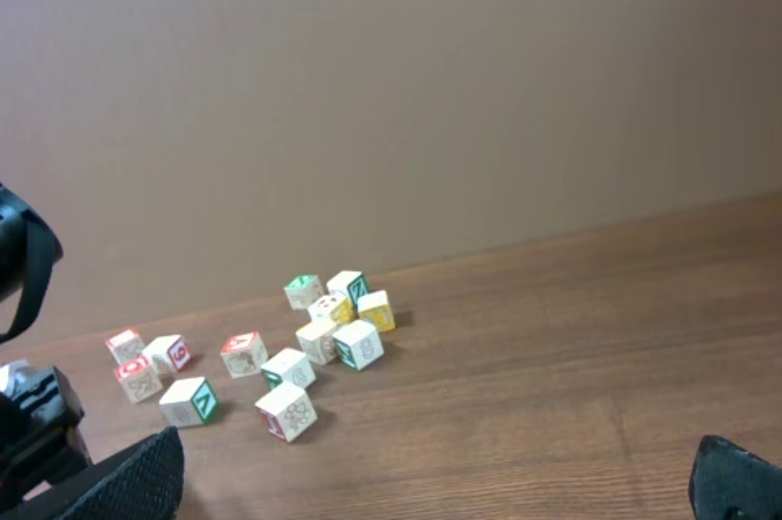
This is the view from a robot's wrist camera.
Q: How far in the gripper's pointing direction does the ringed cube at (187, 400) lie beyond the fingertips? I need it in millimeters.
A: 278 millimeters along the approach axis.
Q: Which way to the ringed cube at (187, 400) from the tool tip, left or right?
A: Left, that's it.
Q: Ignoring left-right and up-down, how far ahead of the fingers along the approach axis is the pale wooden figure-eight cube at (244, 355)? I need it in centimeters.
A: 34.3 centimeters forward.
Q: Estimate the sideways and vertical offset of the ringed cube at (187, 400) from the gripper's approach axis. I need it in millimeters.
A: The alignment correction needed for the ringed cube at (187, 400) in the gripper frame is 210 millimeters left and 212 millimeters down.
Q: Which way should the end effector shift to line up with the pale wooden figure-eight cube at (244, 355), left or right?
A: I'd say left.
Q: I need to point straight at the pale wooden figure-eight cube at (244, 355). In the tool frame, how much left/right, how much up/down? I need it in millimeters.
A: It's 184 millimeters left and 210 millimeters down in the gripper's frame.
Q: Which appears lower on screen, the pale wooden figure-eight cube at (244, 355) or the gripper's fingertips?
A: In the picture, the gripper's fingertips appear lower than the pale wooden figure-eight cube at (244, 355).
